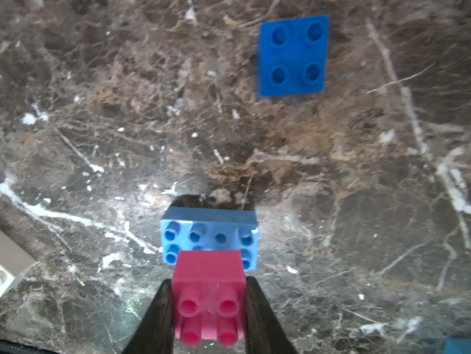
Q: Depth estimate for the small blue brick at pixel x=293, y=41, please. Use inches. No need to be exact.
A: Maybe 4 inches.
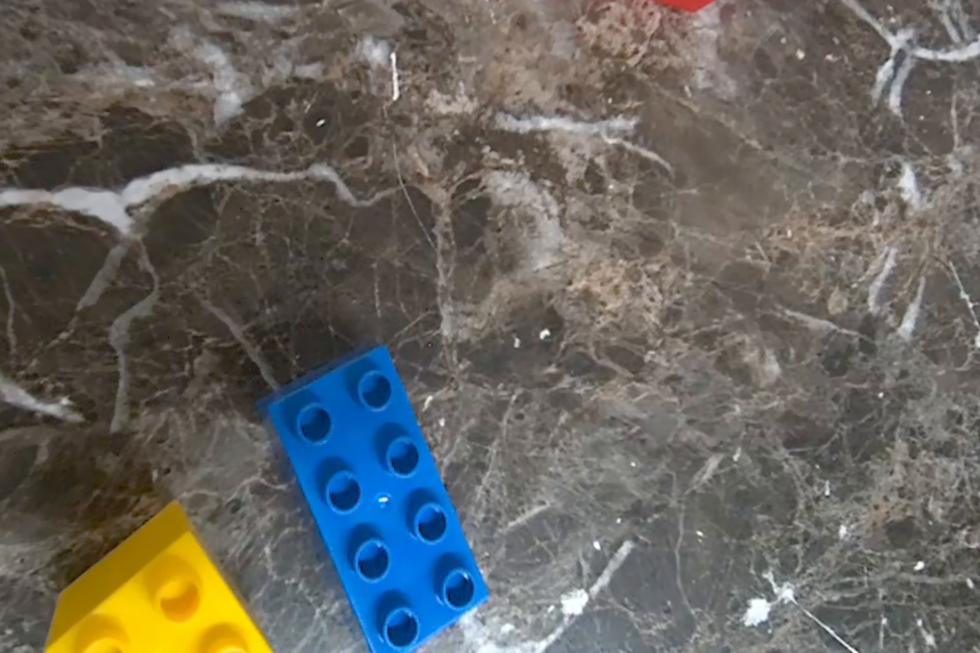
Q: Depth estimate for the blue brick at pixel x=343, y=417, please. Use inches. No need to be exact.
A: Maybe 7 inches.
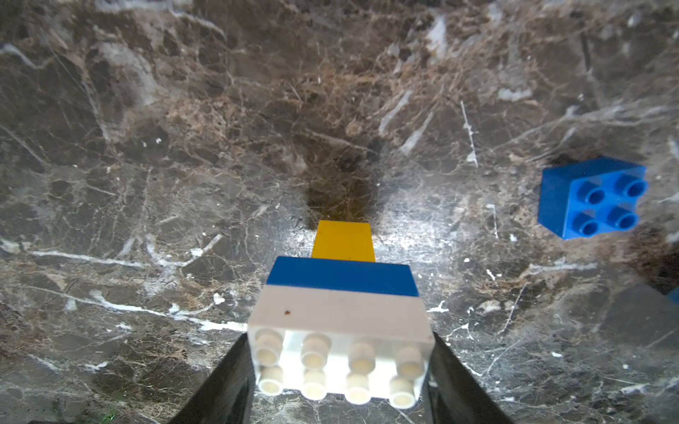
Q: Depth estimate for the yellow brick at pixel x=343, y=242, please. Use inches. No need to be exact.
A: Maybe 5 inches.
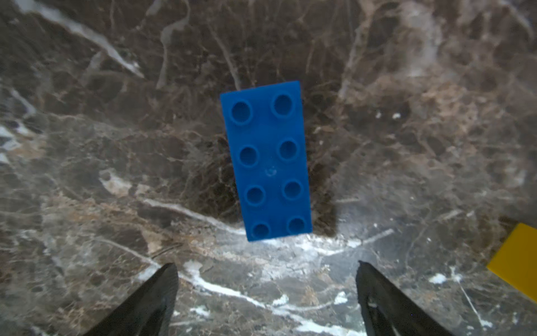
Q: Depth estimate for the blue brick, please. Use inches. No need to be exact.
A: Maybe 3 inches.
